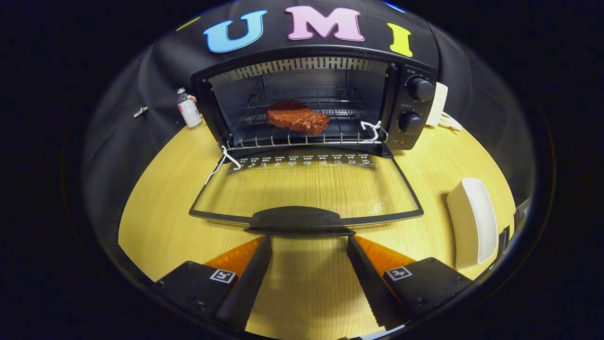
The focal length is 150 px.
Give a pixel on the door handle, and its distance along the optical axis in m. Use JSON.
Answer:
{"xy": [297, 221], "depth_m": 0.131}

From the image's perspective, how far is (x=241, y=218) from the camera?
0.142 m

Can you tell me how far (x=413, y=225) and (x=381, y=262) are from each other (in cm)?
9.3

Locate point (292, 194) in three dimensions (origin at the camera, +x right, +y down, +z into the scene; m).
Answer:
(-0.019, 0.027, 0.194)

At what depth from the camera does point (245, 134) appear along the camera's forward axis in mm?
254

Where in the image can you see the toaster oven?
(311, 101)

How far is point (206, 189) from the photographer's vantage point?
0.694 ft

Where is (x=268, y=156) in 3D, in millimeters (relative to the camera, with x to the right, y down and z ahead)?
(-65, -38, 256)

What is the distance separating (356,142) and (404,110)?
0.090 m

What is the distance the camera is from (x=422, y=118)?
0.163 meters

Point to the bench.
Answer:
(155, 221)

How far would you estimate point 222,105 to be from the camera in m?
0.184

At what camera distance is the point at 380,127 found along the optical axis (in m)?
0.188

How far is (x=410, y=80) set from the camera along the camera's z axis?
120 millimetres

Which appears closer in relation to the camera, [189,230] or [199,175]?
[189,230]

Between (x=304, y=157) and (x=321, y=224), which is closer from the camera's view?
(x=321, y=224)

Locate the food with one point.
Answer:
(297,116)

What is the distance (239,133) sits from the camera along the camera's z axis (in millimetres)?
243

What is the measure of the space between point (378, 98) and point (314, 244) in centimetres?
22.5

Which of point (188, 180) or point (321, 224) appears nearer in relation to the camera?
point (321, 224)

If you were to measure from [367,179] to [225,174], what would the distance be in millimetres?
223
